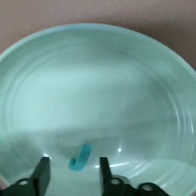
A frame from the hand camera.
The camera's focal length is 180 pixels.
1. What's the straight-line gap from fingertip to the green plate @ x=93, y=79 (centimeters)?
Distance is 8.3 centimeters.
